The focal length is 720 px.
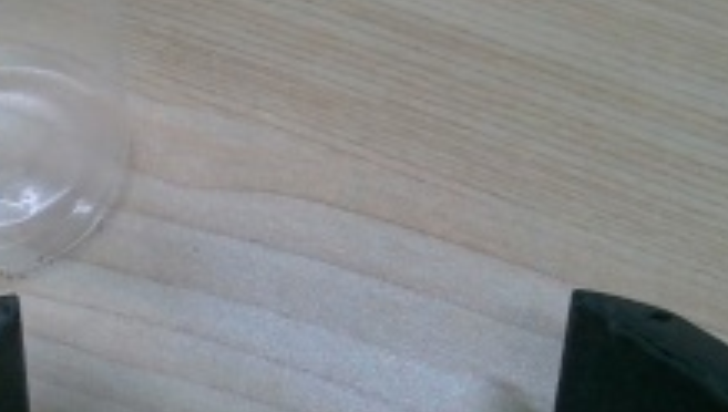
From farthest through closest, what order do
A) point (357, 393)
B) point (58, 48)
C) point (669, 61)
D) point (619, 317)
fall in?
point (669, 61) → point (58, 48) → point (357, 393) → point (619, 317)

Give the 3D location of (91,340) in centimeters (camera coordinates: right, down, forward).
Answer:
(-4.2, 2.0, 10.4)

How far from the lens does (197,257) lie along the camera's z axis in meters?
0.12

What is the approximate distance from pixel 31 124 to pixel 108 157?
1.6cm

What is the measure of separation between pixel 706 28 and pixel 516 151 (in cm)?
5.6

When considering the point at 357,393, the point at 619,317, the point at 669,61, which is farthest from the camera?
the point at 669,61

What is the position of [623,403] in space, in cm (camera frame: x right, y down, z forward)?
(2.8, 2.2, 8.3)

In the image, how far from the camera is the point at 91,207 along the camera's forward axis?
11.7cm

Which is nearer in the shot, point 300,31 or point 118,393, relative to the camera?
point 118,393

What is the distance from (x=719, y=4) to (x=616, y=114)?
43 mm

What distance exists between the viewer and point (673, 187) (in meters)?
0.14

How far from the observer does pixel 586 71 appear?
155mm

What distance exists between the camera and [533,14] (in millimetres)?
163

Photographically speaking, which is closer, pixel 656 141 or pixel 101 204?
pixel 101 204

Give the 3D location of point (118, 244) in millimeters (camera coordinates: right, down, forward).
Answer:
(-41, 6, 115)

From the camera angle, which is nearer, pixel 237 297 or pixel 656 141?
pixel 237 297

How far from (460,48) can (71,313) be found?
0.09 meters

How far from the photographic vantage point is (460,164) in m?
0.14

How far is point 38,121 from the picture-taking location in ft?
0.41

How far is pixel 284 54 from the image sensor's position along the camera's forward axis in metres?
0.15

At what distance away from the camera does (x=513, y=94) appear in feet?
0.49
